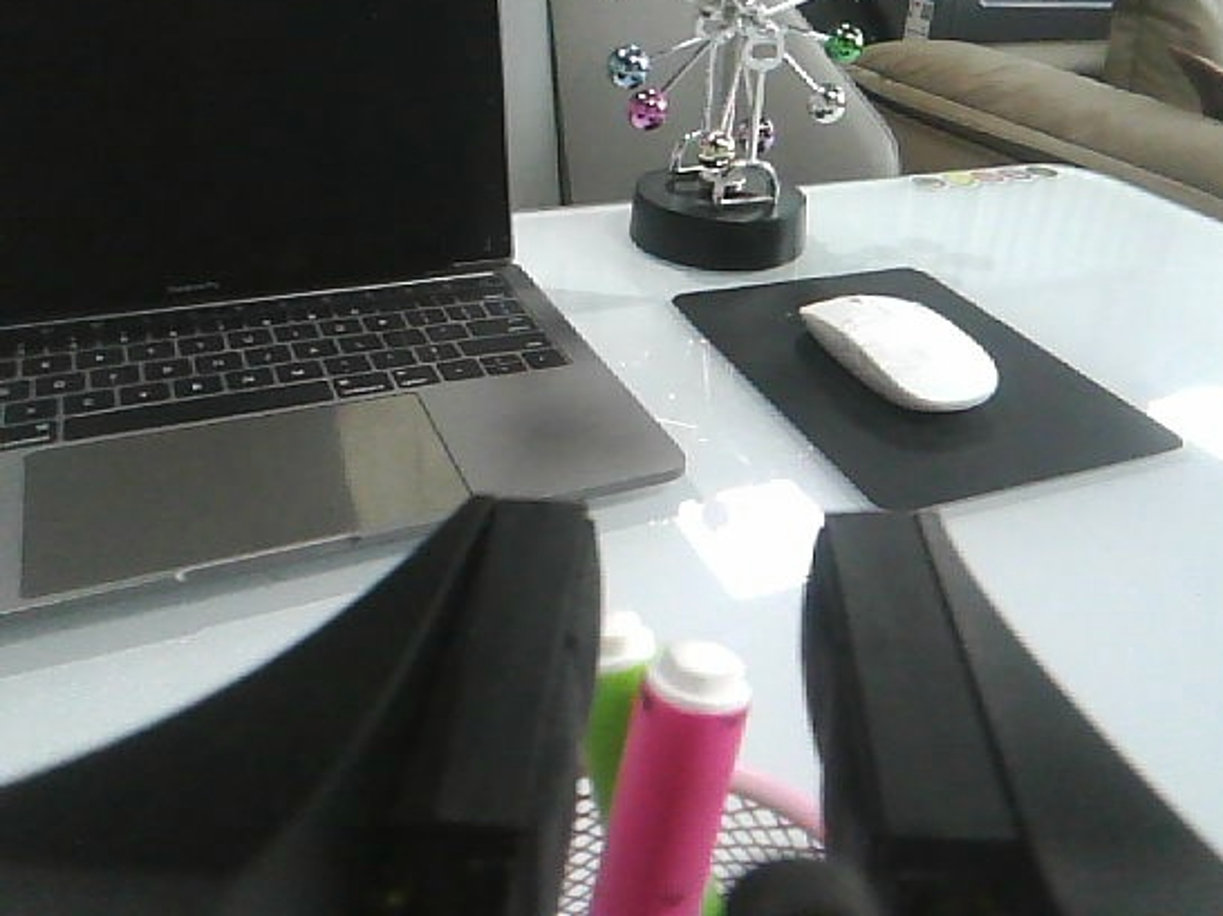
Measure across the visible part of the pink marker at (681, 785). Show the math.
Physical size: about 1.2 cm
Edge pixels: (619, 771), (723, 796)
Size in the image = sqrt((723 - 619)^2 + (796 - 771)^2) = 107 px
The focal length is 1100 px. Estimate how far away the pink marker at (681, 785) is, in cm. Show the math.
Depth = focal length * physical size / size in the image = 1100 * 1.2 / 107 = 12.3 cm
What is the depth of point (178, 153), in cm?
49.1
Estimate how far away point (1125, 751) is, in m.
0.33
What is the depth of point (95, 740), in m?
0.29
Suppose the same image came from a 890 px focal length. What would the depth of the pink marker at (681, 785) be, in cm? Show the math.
Depth = focal length * physical size / size in the image = 890 * 1.2 / 107 = 10.0 cm
